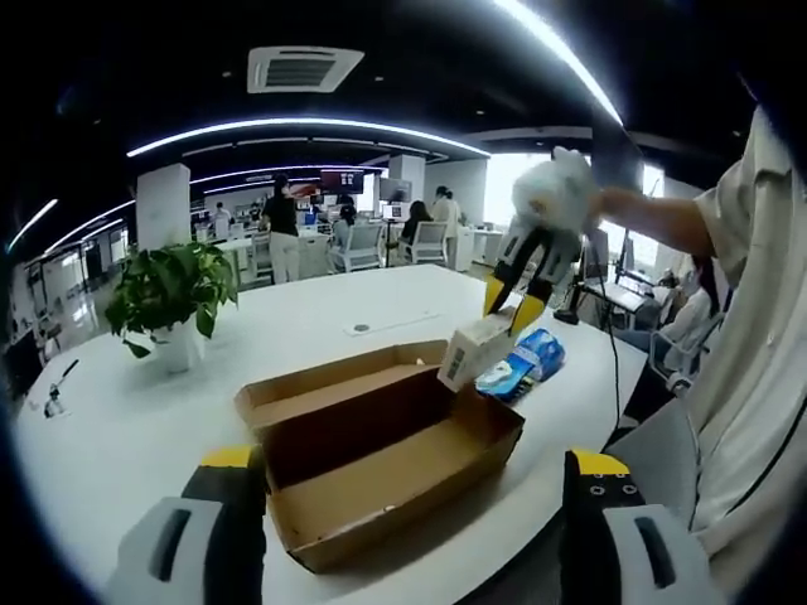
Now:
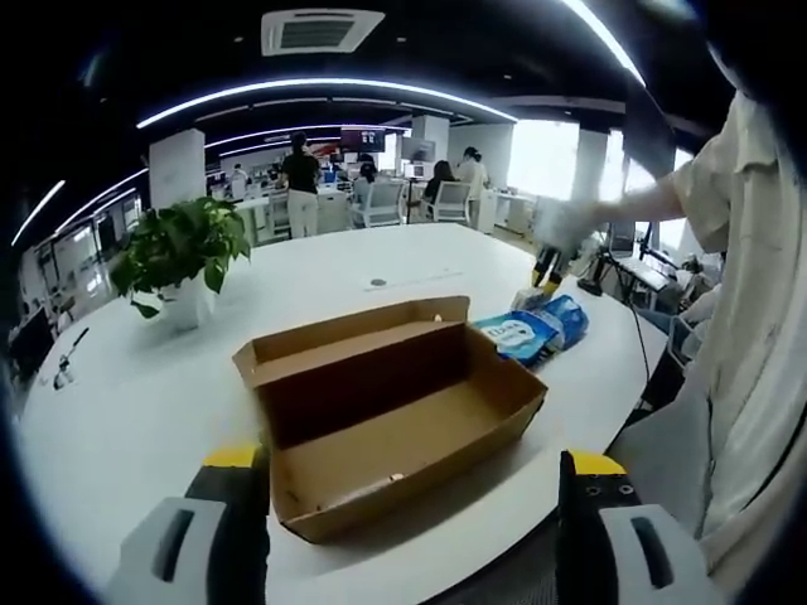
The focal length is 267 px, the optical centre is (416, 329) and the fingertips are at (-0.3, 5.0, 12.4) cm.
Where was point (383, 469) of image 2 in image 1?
[376, 502]
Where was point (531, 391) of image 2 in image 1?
[510, 423]
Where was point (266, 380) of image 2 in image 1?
[261, 424]
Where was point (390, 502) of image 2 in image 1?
[385, 530]
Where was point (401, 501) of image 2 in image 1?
[396, 529]
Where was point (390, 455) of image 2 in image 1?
[382, 489]
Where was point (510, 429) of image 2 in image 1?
[491, 458]
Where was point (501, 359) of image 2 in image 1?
[480, 396]
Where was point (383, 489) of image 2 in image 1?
[378, 519]
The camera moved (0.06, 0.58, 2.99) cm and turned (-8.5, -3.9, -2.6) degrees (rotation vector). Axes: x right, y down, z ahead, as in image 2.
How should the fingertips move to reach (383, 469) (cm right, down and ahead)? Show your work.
Match in image 1: (376, 502)
Lens distortion: too large to triangulate
Depth by eye ~ 27.0 cm
Right of the camera ~ -3.7 cm
Down from the camera ~ 15.8 cm
From the fingertips = (right, down, depth) - fingertips = (-3.7, 15.8, 27.0) - (-0.3, 5.0, 12.4) = (-3.4, 10.8, 14.6) cm
Between the fingers? no
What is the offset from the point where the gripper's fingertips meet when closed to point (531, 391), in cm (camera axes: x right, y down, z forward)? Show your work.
Match in image 1: (510, 423)
Lens distortion: small
With the camera's turn undone = (510, 423) rotated by (8.5, 3.9, 2.6) degrees = (523, 387)
Disparity in x = 523 - 531 = -8 px, too small to triangulate
Depth by eye ~ 28.9 cm
Right of the camera ~ 13.6 cm
Down from the camera ~ 7.3 cm
From the fingertips = (right, down, depth) - fingertips = (13.6, 7.3, 28.9) - (-0.3, 5.0, 12.4) = (13.9, 2.3, 16.5) cm
Between the fingers? no
